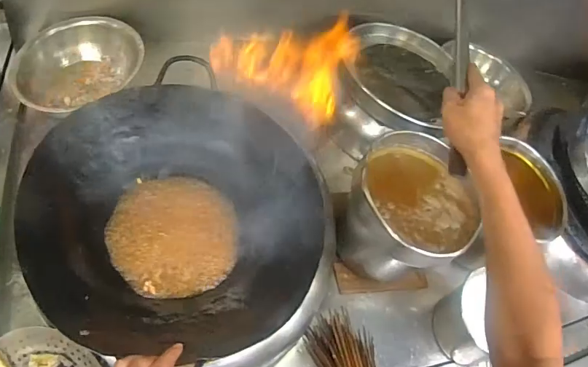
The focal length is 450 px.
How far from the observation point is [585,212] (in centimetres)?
85.5

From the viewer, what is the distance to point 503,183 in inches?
17.70

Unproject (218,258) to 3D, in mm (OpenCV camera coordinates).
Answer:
(-113, 111, 660)

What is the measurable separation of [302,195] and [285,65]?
20.3 cm

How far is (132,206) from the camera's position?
677 mm

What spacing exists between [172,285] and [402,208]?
378 mm

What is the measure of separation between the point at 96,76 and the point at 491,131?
802 millimetres

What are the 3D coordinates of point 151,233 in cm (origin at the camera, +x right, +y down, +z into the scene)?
(-21.9, 7.6, 66.4)

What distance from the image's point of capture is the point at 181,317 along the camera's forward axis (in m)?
0.584

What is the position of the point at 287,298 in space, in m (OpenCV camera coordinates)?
(-0.009, 0.151, 0.580)

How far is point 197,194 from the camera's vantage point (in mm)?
703

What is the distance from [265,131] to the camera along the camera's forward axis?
69.2 cm

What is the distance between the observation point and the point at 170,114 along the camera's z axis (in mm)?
708

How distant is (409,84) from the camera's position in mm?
952

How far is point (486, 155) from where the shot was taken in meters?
0.464

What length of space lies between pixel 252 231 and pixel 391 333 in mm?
336
